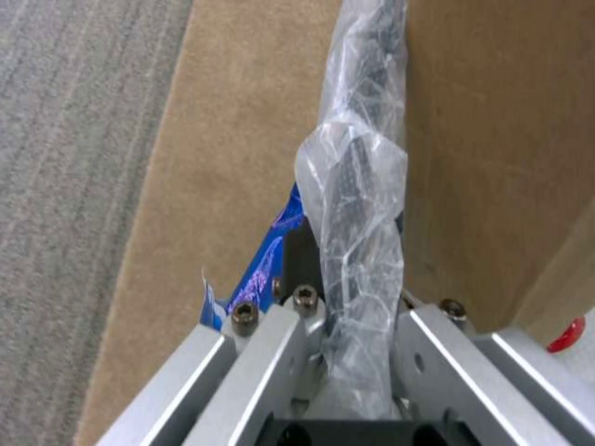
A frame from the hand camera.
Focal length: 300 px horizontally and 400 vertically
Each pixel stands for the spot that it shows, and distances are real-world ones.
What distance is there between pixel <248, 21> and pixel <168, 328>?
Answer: Looks like 0.463m.
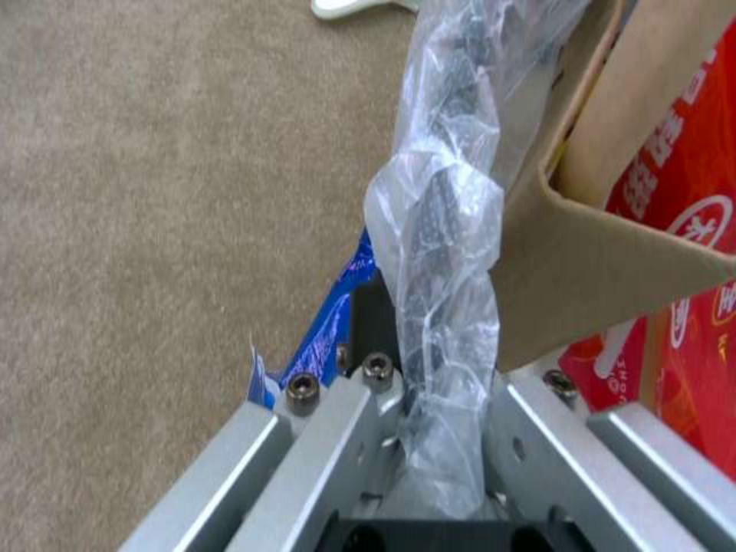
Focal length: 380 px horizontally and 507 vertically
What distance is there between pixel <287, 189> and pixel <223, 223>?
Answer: Looks like 0.082m.
